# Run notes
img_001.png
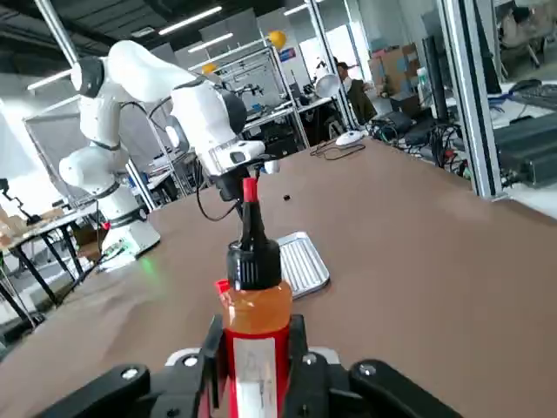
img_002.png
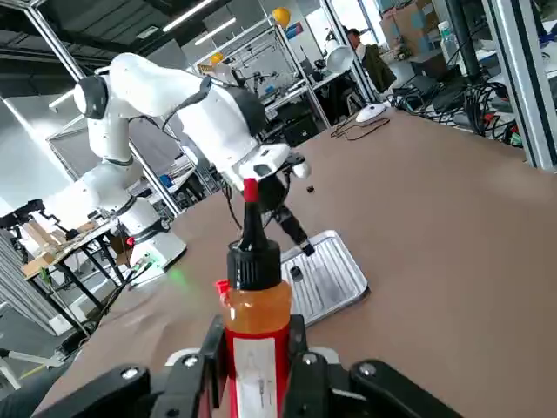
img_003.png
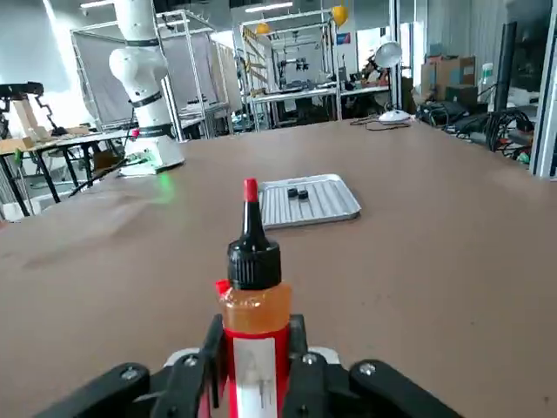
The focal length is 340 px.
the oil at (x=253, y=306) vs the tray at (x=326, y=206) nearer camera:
The oil.
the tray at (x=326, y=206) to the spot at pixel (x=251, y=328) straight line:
52.2 centimetres.
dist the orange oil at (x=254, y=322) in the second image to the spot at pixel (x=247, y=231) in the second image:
3.4 centimetres.
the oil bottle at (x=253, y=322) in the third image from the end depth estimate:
12.5 centimetres.
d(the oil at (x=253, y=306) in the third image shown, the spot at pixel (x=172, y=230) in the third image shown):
55.6 centimetres.
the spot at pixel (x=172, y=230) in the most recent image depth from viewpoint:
64.5 centimetres.
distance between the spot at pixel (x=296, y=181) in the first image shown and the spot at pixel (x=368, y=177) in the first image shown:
32.8 centimetres.
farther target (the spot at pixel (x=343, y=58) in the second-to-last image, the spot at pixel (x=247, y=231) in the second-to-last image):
The spot at pixel (x=343, y=58) in the second-to-last image.
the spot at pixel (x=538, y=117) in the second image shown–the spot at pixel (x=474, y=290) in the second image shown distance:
30.6 centimetres.
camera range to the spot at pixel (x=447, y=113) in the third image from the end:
134.0 centimetres.
